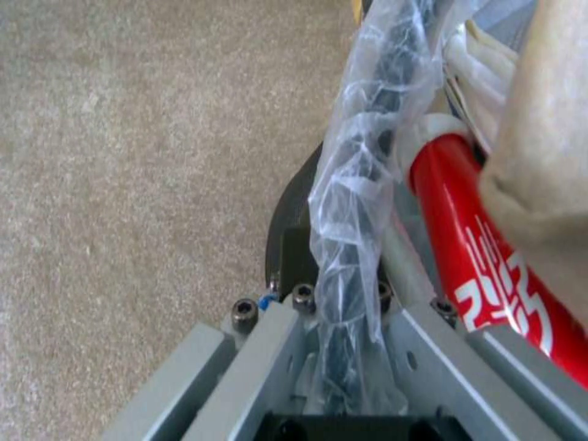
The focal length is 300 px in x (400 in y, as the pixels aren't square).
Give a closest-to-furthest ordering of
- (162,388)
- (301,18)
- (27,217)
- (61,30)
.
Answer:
(162,388) → (27,217) → (61,30) → (301,18)

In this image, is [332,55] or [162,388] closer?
[162,388]

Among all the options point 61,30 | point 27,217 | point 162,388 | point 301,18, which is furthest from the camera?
point 301,18

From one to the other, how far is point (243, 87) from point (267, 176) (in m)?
0.113

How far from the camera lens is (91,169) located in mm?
388

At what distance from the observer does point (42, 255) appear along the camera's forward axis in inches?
14.07

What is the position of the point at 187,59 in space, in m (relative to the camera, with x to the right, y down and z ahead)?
(-0.158, -0.182, 0.447)

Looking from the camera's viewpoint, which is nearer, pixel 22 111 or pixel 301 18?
pixel 22 111

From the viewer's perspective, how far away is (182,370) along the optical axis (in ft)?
0.244

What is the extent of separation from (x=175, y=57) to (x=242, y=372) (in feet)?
1.496

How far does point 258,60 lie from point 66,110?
0.271 metres

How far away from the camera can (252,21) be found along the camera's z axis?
0.485m

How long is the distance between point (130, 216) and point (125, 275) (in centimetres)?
5.7

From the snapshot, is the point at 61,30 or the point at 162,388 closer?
the point at 162,388

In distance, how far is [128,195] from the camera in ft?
1.286

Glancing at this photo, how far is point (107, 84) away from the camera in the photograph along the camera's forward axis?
413 millimetres

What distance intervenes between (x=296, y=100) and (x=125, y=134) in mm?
249

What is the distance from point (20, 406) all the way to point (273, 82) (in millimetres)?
440

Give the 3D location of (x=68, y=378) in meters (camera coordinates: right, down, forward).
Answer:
(-0.258, 0.136, 0.340)

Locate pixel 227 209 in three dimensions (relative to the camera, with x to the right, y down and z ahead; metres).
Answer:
(-0.091, -0.013, 0.417)

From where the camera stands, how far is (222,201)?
1.371 ft

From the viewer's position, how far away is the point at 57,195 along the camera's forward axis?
373 mm

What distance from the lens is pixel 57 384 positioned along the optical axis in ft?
1.104
